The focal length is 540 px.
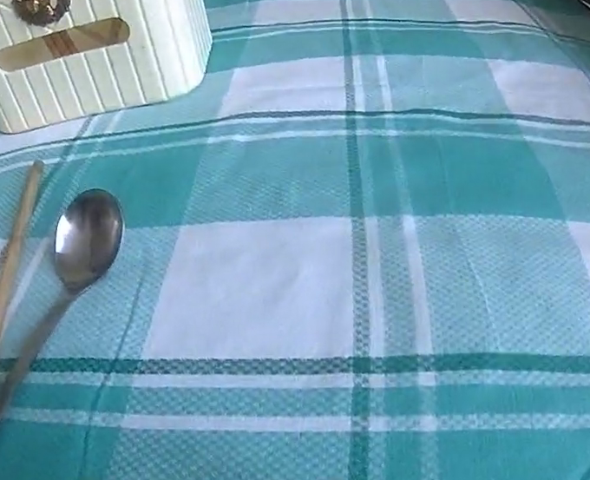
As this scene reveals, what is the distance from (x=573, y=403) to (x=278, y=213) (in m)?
0.147

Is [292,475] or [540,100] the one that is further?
[540,100]

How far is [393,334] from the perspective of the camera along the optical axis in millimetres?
186

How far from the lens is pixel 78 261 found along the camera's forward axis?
0.220m

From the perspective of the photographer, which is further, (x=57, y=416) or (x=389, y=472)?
(x=57, y=416)

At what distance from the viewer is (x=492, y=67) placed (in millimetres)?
351

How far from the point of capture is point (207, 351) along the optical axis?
18.6 cm

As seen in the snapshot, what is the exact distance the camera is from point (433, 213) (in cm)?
23.4

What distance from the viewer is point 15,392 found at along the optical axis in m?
0.177

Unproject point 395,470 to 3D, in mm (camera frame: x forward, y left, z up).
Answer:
(147, -32, -67)

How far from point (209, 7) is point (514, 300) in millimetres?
440

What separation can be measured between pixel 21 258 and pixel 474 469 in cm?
22.1

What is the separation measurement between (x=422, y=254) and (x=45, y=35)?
0.871 ft

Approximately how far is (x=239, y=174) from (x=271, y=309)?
9.3 centimetres

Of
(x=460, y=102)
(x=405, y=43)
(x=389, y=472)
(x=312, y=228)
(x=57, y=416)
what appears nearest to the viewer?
(x=389, y=472)

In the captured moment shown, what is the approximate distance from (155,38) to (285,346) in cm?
22.8

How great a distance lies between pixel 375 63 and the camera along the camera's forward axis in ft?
1.180

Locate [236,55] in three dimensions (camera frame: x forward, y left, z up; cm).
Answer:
(39.3, 4.0, 14.4)

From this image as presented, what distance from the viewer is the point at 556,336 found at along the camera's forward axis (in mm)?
179

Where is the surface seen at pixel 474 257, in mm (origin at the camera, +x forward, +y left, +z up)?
(212, -74, -5)

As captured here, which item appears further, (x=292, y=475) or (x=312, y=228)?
(x=312, y=228)

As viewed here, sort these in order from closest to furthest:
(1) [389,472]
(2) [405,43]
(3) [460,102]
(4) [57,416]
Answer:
(1) [389,472] → (4) [57,416] → (3) [460,102] → (2) [405,43]

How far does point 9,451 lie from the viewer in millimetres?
157
